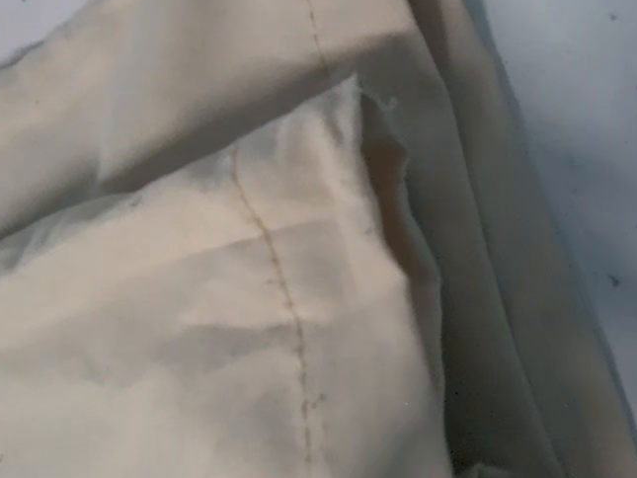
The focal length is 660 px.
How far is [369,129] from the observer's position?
0.117m

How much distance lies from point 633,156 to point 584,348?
0.111 ft

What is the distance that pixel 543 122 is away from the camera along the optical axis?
0.116 meters

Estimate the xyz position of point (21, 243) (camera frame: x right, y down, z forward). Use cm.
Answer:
(-5.8, 0.0, 16.4)

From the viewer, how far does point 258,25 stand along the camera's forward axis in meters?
0.139

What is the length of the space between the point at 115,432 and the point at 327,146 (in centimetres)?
7.9

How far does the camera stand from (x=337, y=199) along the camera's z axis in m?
0.116

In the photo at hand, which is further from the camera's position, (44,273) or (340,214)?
(44,273)

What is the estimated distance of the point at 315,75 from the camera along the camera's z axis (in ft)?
0.435

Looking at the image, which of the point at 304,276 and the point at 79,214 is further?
the point at 79,214

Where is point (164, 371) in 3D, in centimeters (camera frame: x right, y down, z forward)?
(-2.8, 2.4, 14.7)

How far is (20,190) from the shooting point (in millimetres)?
191

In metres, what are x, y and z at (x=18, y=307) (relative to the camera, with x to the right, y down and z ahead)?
(-0.059, 0.013, 0.165)

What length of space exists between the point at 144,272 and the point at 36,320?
33mm

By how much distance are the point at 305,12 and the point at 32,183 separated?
0.294ft

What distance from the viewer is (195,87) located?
0.148 m

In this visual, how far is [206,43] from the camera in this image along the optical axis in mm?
146

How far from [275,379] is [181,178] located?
3.8 centimetres

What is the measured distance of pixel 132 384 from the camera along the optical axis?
0.153 meters

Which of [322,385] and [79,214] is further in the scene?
[79,214]

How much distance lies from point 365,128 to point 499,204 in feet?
0.094
